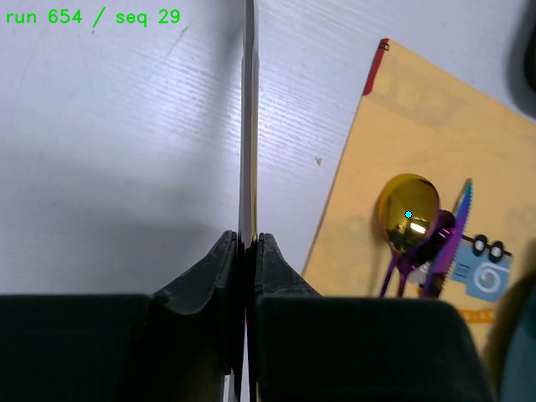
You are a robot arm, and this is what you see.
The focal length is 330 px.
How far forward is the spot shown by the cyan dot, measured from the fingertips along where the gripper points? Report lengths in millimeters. 55
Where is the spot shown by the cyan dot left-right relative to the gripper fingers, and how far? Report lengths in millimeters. right 104
